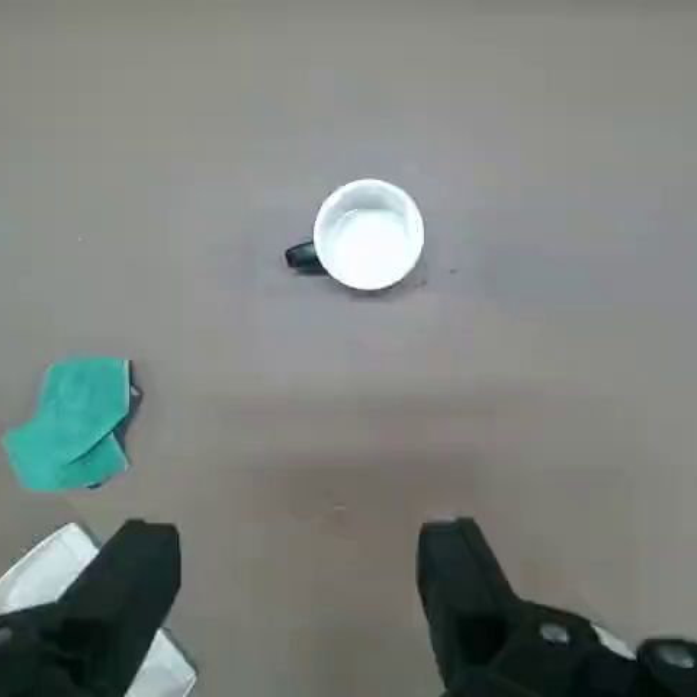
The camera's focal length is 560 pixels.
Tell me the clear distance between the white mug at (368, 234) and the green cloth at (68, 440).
20 centimeters
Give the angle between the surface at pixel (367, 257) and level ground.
1°
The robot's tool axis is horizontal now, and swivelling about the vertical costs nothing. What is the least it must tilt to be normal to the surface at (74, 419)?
72°
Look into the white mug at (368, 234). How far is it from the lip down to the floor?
8 centimeters
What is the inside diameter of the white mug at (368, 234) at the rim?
8 centimeters
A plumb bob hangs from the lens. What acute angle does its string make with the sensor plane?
85°
